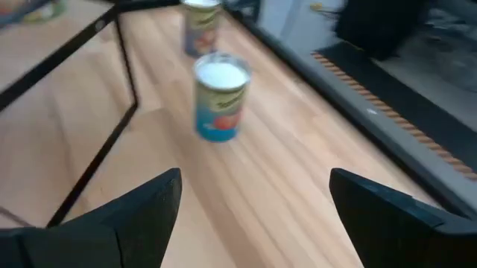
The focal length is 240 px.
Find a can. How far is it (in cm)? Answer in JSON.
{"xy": [222, 71], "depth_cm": 29.0}
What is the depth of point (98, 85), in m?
0.379
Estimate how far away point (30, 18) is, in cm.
21.2
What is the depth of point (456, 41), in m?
2.174
